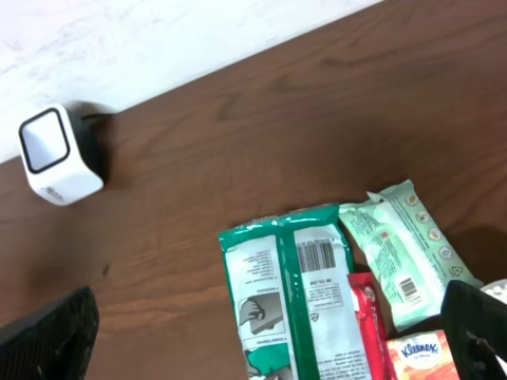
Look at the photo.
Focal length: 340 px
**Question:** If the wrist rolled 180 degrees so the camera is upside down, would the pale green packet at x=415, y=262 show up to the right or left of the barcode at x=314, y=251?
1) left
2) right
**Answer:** 1)

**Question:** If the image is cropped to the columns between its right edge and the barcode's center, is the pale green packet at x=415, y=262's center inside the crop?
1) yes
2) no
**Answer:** 1)

